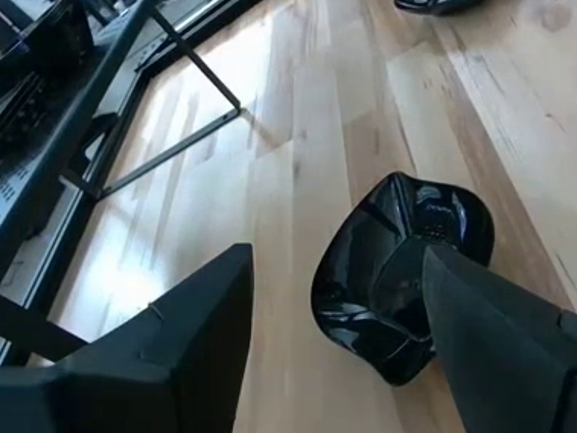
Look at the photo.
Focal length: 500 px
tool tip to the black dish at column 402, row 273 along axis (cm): 11.3
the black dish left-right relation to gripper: right
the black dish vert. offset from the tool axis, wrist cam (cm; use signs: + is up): -6.5
